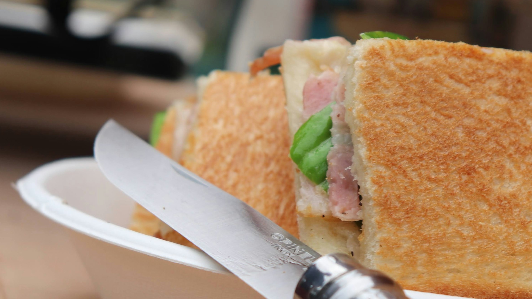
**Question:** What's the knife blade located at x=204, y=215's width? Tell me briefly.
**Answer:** 1.5 centimeters, roughly.

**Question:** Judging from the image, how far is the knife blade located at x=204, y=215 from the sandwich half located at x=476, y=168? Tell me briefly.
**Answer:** Just about 6.9 centimeters.

